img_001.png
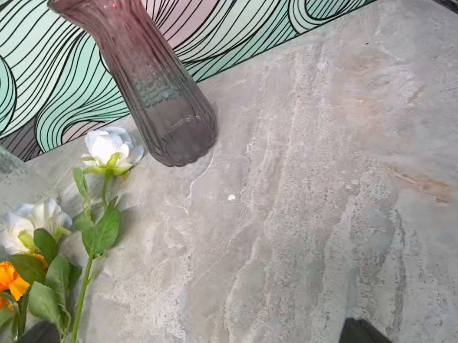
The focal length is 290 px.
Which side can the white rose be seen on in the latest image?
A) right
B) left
B
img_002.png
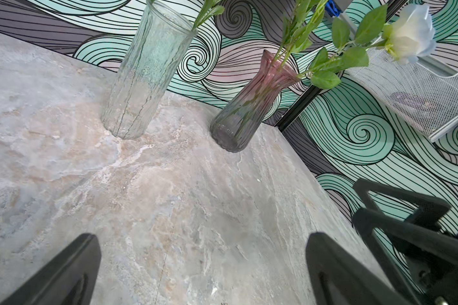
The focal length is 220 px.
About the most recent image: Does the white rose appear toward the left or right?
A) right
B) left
A
